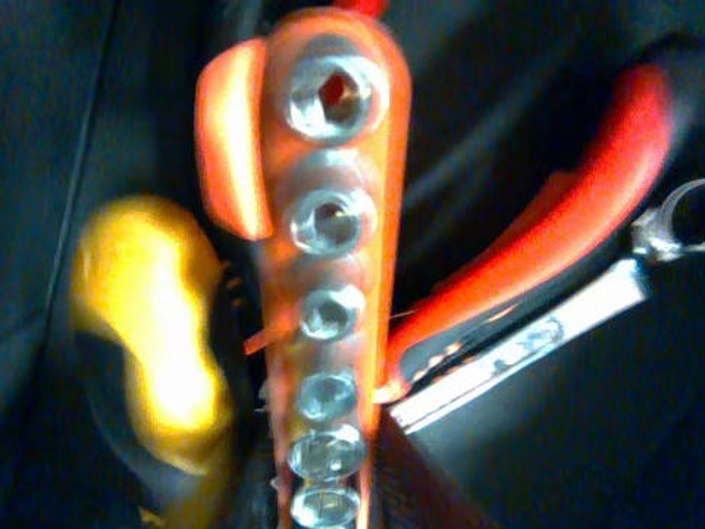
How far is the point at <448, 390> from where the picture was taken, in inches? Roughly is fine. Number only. 5
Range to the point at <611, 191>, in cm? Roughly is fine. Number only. 9
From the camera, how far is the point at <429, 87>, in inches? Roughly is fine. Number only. 4
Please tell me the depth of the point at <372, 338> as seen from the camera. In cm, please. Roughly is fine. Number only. 8
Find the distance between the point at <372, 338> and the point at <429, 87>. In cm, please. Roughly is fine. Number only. 6
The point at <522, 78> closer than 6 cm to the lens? No.
